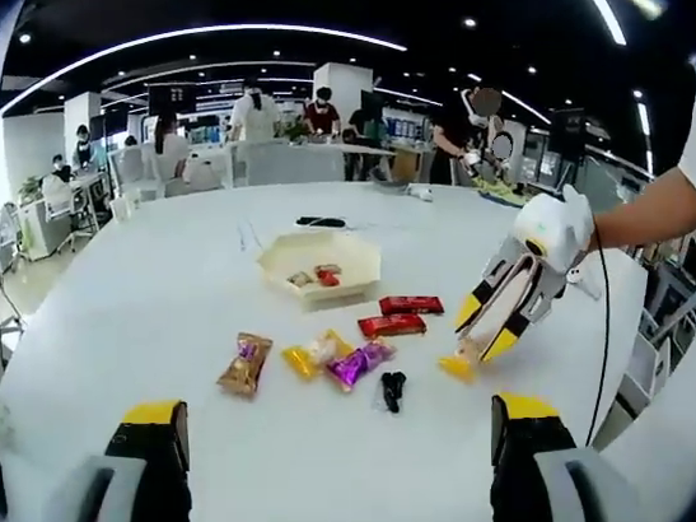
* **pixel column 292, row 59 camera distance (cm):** 441.8
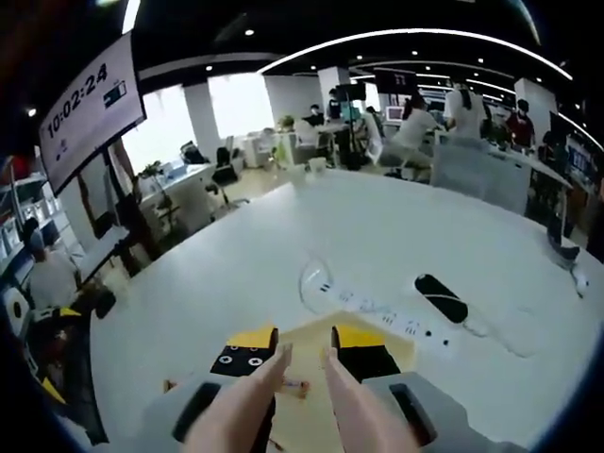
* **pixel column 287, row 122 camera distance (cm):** 363.2
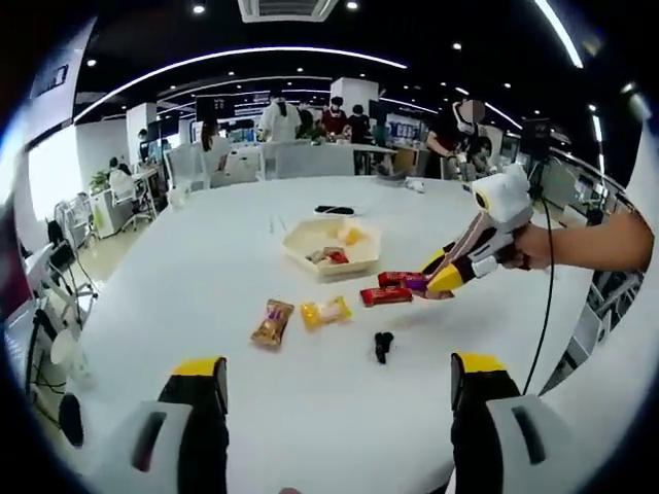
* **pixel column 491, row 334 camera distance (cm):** 28.4
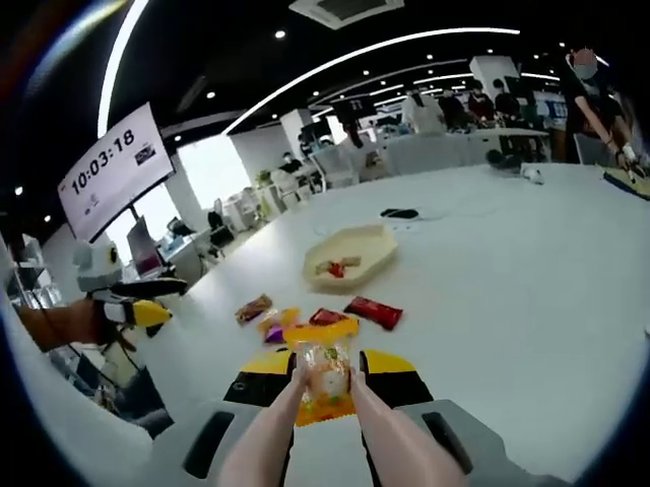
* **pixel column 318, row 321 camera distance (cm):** 32.6
